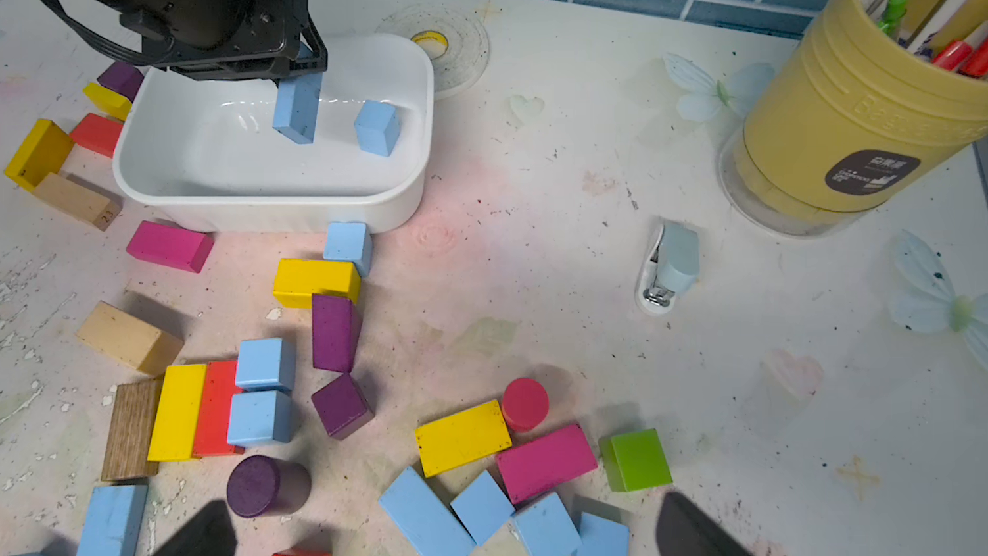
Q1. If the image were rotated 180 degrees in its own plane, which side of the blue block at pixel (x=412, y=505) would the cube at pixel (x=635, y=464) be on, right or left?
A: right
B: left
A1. B: left

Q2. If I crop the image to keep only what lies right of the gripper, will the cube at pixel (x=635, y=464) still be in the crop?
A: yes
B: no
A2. A: yes

